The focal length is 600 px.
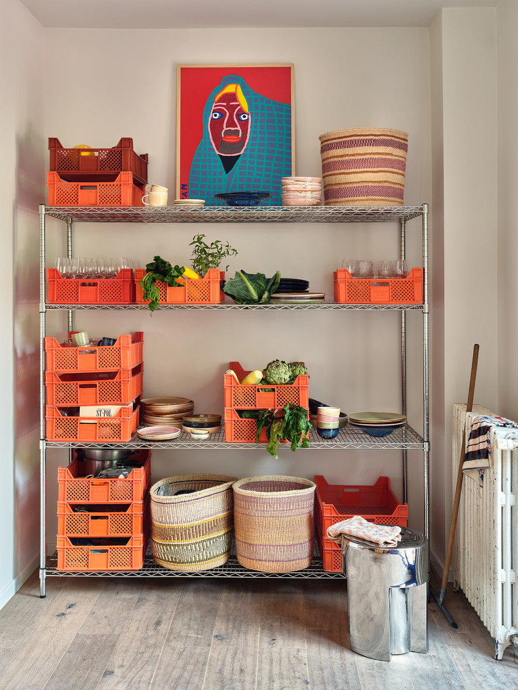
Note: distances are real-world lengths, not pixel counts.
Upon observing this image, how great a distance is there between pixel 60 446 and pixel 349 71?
2.49 m

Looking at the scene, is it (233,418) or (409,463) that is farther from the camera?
(409,463)

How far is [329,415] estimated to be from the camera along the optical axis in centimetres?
285

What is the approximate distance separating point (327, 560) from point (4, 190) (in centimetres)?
234

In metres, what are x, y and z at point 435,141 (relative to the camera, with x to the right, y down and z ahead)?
(0.94, -1.08, 3.18)

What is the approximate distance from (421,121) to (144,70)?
5.04ft

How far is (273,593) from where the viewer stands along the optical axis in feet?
9.66

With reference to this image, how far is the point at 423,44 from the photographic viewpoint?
3256 millimetres

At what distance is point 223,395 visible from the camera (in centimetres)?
333

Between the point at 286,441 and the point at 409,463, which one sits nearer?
the point at 286,441

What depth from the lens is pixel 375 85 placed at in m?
3.28

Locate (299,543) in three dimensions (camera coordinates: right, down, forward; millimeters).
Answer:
(191, 942, 2854)

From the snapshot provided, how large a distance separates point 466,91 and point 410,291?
1.09 m

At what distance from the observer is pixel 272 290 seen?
2.88m

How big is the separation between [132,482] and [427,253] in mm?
1814

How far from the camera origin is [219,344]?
3.35m

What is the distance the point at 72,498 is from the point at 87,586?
48cm

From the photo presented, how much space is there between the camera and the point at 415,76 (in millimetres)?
3268

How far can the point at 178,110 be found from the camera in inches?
128

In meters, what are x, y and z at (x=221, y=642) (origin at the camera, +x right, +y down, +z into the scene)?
(-0.16, 1.24, 2.49)
